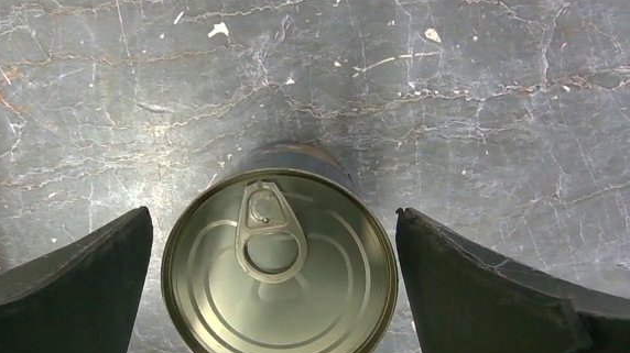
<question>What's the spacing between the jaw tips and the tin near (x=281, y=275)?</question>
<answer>2.0 centimeters</answer>
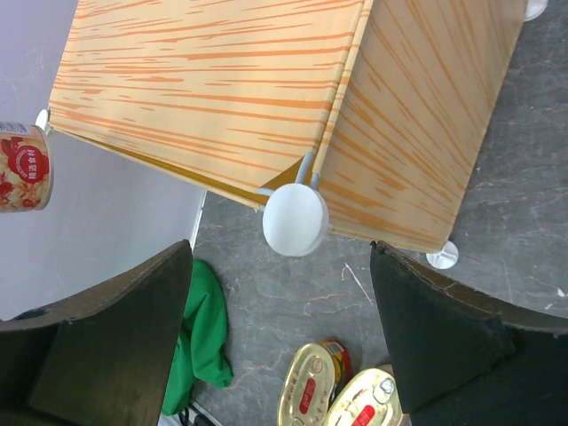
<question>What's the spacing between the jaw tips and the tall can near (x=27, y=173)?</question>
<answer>19.3 centimeters</answer>
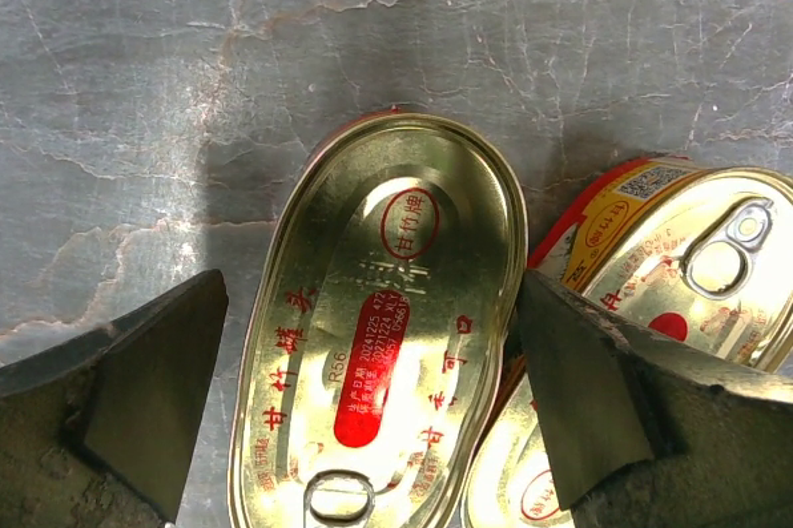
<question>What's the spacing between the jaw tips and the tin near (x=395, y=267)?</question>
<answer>1.6 centimeters</answer>
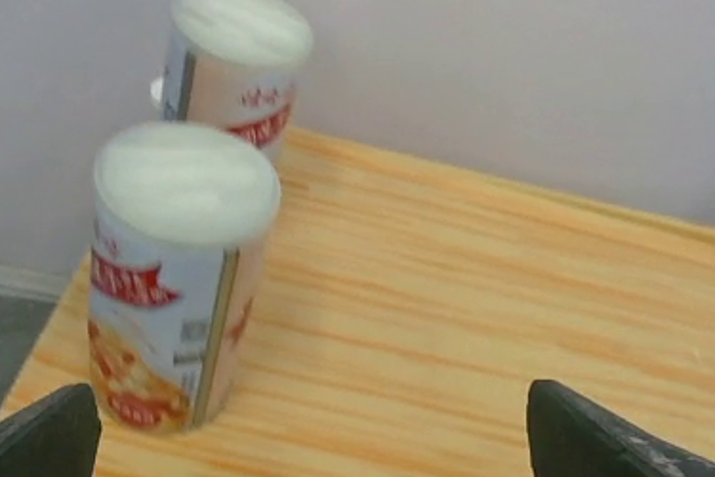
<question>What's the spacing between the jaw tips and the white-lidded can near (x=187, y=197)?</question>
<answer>13.0 centimeters</answer>
